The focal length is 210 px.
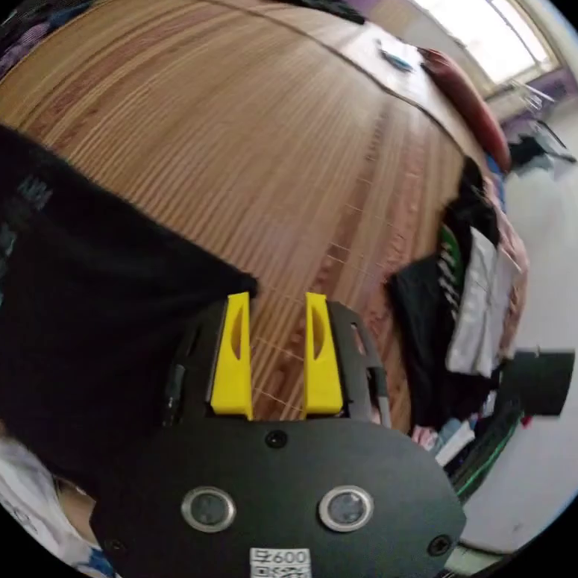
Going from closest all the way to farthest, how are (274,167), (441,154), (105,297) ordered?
1. (105,297)
2. (274,167)
3. (441,154)

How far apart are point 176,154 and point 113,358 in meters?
0.437

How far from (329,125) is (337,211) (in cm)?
27.7

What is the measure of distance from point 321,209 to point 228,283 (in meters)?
0.269

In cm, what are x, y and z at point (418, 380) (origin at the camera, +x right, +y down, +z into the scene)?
(36.1, 25.7, 49.9)

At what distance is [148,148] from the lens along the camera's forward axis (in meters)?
0.323

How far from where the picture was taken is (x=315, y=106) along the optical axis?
0.473 m

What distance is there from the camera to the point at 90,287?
0.294 metres

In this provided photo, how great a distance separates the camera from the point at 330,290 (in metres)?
0.444

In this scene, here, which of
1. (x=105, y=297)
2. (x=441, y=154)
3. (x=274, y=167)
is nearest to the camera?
(x=105, y=297)

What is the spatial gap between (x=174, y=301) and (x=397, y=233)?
0.539 metres

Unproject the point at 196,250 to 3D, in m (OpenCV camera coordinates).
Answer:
(-0.172, -0.069, 0.363)

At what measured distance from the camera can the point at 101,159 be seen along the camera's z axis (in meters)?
0.283

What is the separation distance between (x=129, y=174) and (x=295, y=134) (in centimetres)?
40.7

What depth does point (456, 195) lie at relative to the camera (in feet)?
2.056

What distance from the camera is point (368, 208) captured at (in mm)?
488

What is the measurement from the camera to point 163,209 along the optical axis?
0.344 meters

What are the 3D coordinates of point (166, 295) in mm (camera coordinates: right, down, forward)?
(-220, 15, 341)

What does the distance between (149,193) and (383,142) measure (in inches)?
26.78

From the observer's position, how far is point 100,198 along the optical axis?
0.949 feet

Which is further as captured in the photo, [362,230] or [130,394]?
[362,230]

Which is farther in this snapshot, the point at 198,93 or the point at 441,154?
the point at 441,154

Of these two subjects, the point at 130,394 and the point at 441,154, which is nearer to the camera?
the point at 130,394
